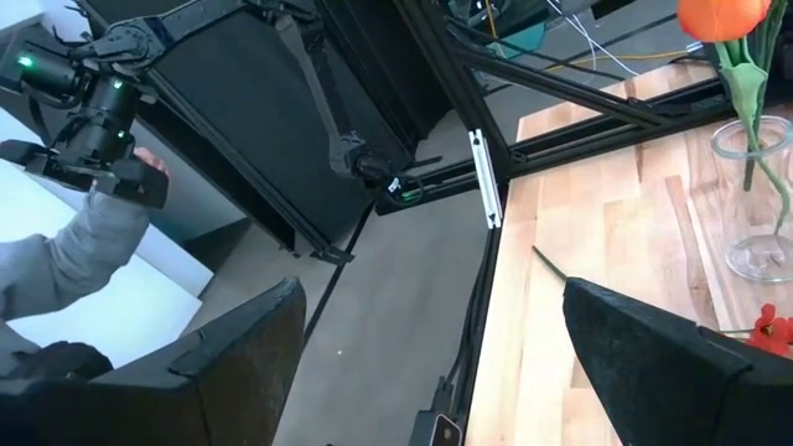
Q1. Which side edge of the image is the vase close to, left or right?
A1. right

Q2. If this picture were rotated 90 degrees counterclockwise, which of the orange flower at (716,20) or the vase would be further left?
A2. the orange flower

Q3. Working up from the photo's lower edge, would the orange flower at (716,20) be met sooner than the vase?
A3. no

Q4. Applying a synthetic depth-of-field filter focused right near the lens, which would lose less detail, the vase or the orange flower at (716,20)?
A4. the orange flower

